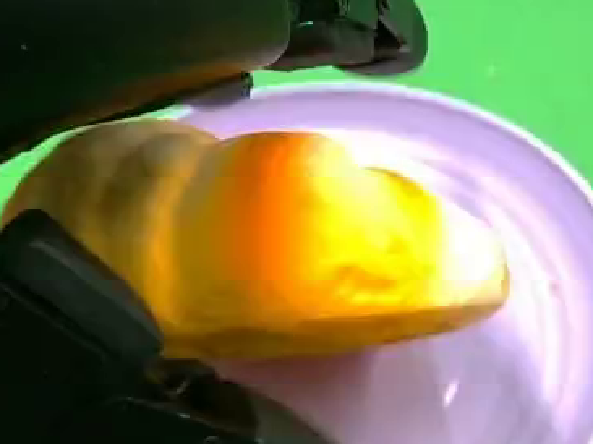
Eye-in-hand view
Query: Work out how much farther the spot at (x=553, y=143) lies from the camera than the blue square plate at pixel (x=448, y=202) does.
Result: I don't see any blue square plate in this image.
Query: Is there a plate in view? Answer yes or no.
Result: Yes
